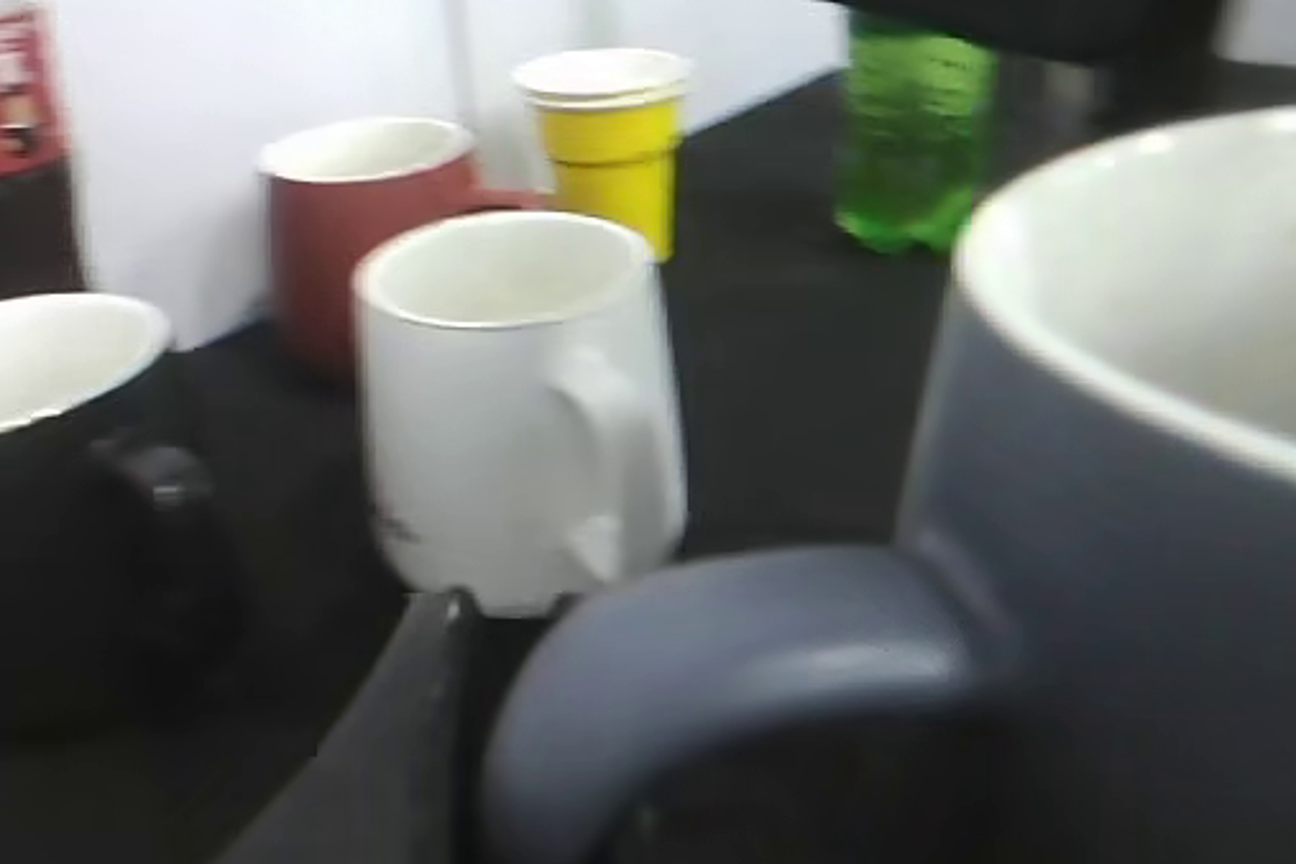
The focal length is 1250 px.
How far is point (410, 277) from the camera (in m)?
0.37
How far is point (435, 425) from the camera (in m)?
0.32
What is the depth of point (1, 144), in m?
0.38
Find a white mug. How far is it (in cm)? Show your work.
Location: (522, 402)
Edge pixels: (364, 432), (676, 396)
Apparent size = √((676 − 364)² + (432 − 396)²) = 314 px
Actual size ≈ 8.6 cm
Distance = focal length × actual size ÷ apparent size = 1250 × 8.6 ÷ 314 = 34.2 cm
